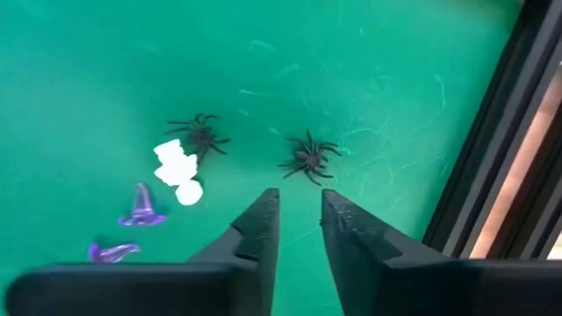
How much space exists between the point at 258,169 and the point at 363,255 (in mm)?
101

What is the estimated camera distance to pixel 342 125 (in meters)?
0.16

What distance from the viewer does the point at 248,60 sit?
0.15m

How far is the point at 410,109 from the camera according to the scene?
0.532ft

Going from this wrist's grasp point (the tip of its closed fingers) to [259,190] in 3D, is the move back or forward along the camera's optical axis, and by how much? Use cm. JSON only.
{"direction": "forward", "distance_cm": 5.5}

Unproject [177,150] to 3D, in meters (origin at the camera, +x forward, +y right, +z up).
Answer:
(0.154, -0.055, 0.003)

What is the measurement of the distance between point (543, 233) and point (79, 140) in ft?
0.90

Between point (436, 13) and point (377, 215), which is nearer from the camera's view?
point (436, 13)

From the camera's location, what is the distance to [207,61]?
0.479ft

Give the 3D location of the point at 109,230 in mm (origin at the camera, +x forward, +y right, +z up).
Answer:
(161, -97, -42)

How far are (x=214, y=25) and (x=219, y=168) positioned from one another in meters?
0.07

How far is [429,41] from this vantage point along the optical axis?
0.505 ft

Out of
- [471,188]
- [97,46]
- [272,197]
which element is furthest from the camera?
[471,188]

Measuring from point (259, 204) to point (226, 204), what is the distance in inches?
3.12

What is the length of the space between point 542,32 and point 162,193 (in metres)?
0.22

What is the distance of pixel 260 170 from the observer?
16.2 cm

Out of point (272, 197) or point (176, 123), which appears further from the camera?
point (176, 123)

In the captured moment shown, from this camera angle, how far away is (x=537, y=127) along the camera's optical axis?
17.0 centimetres

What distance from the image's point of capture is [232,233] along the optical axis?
2.76 inches

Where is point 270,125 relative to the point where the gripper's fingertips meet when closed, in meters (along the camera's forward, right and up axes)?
(0.048, -0.016, 0.035)

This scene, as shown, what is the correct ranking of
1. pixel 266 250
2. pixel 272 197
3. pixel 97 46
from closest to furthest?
pixel 266 250
pixel 272 197
pixel 97 46

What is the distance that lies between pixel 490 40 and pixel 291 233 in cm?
15.7

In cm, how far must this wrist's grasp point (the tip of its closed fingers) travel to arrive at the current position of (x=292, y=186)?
5.7

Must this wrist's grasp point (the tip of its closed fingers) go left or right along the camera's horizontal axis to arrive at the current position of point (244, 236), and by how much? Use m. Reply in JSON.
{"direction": "left", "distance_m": 0.019}

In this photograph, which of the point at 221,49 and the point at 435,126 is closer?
the point at 221,49

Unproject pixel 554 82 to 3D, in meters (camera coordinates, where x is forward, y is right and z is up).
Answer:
(0.162, 0.158, 0.042)

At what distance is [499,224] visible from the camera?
0.608 feet
